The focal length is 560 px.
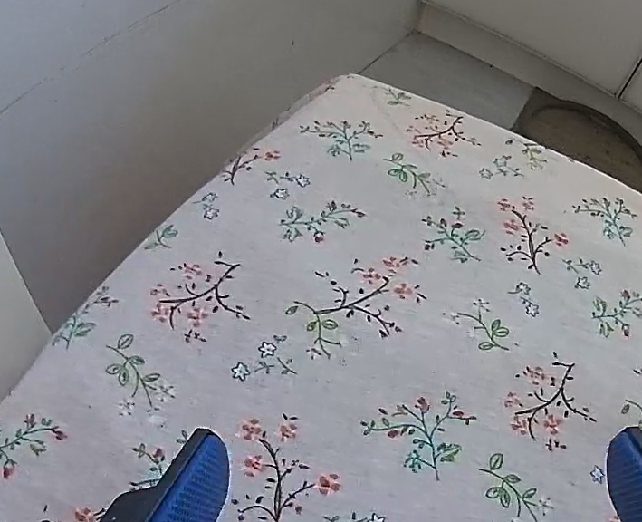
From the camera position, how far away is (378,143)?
39.2 centimetres

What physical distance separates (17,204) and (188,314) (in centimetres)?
19.6

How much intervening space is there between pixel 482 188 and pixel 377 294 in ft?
0.385

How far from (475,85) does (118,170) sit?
2.232 feet

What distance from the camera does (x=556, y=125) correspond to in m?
0.885

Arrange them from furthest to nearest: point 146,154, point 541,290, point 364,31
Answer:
1. point 364,31
2. point 146,154
3. point 541,290

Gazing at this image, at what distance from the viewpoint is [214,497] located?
0.349ft

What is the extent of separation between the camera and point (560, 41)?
0.836 meters

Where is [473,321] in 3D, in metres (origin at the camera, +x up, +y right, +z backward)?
(-0.034, 0.086, -0.309)

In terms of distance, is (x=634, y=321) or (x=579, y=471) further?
(x=634, y=321)

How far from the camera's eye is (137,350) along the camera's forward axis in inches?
10.95

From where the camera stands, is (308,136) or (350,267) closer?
(350,267)

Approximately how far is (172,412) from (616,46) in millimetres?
870

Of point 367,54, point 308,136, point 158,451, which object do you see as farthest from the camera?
point 367,54

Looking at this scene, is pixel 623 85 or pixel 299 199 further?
pixel 623 85

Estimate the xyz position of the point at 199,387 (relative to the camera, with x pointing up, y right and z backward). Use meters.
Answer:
(-0.062, -0.062, -0.271)

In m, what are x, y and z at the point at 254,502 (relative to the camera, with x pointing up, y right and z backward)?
(-0.110, -0.034, -0.241)

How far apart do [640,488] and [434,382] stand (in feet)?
0.663

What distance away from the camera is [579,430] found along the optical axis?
276 mm

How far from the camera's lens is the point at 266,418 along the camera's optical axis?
26.6cm

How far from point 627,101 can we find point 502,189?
0.652m

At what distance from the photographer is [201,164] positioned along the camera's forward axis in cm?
61.1

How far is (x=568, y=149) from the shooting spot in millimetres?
854
